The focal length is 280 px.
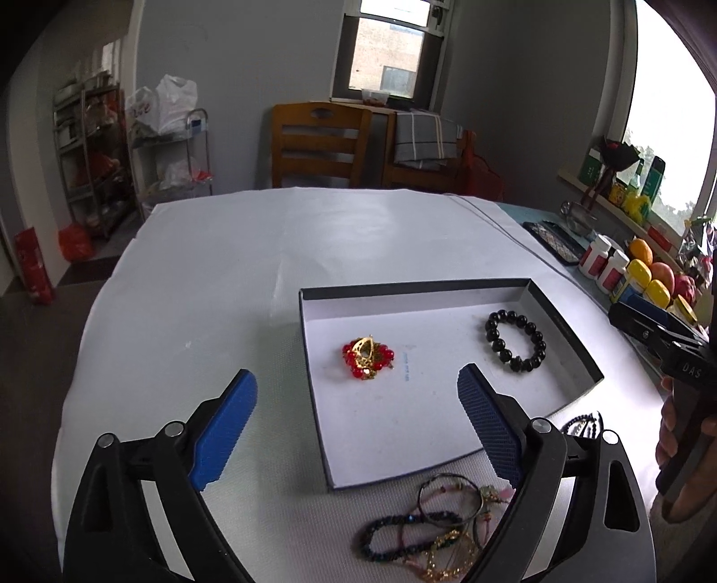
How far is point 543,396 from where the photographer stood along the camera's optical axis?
227mm

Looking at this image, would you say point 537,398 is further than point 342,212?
No

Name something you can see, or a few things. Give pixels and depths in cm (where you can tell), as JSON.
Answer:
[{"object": "shallow white-lined box", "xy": [563, 329], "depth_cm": 26.4}, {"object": "black bead bracelet", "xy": [516, 341]}]

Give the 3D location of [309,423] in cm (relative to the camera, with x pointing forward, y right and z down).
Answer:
(19.4, -3.7, 9.8)

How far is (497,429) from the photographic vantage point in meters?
0.072

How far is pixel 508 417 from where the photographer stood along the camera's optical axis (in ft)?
0.233

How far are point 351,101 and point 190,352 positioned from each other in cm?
124.2

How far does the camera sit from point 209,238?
0.356 meters

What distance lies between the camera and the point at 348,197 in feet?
1.687

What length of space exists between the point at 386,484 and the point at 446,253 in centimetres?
33.2

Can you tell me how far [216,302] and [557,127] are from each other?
134.2cm

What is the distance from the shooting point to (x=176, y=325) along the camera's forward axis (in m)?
0.239

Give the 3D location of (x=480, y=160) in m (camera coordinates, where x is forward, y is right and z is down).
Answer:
(1.085, 0.569, -0.633)

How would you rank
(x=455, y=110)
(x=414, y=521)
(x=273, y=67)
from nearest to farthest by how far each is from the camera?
(x=414, y=521) < (x=273, y=67) < (x=455, y=110)

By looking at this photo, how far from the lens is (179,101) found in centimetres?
63.8

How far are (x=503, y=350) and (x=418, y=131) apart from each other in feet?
3.523

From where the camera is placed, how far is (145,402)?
0.567 feet

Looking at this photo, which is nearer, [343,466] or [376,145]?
[343,466]
